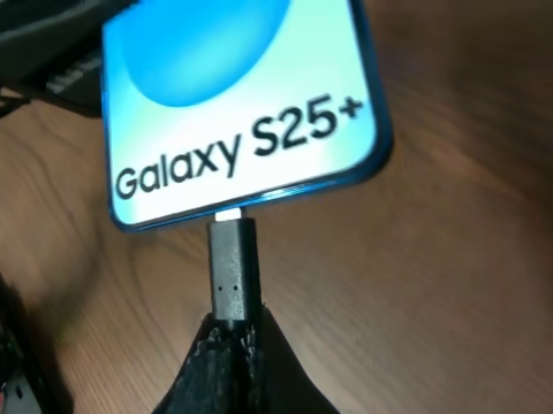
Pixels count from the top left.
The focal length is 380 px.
**Question:** What is the longest measurement of the charger plug at <233, 274>?
A: 2.5 cm
B: 5.0 cm
C: 7.2 cm
D: 3.6 cm
**Answer:** A: 2.5 cm

**Question:** Would you mind estimating how wide the charger plug at <233, 274> is?
A: 1.2 cm
B: 2.4 cm
**Answer:** A: 1.2 cm

